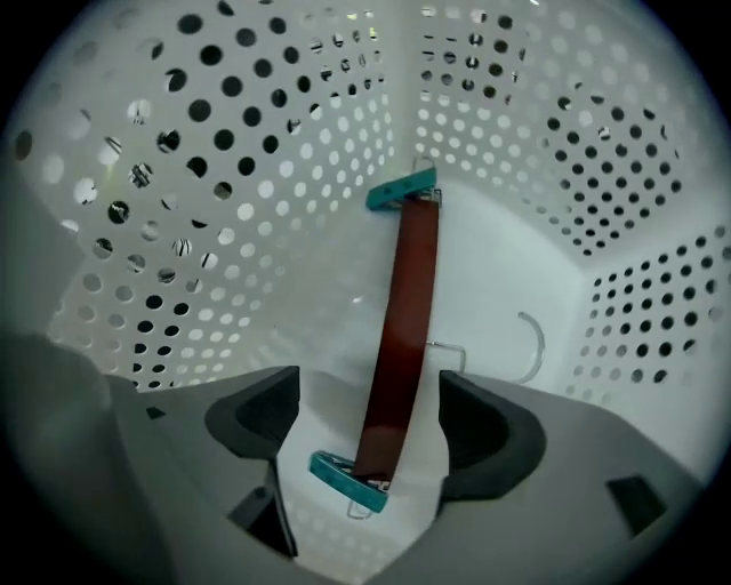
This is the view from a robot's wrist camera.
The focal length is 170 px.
How far away from the viewer does the point at (482, 397) sit?
51 millimetres.
Need depth of the point at (463, 390) from the camera.
62 millimetres.
How far into the scene is the point at (222, 399), counting from the camera?
42 millimetres.
How far is the point at (240, 385) from where the picture was taken?
54 millimetres.
Range to the point at (462, 378)?
69 millimetres.
Guess how far the point at (462, 430) is from the lens.
58 millimetres.
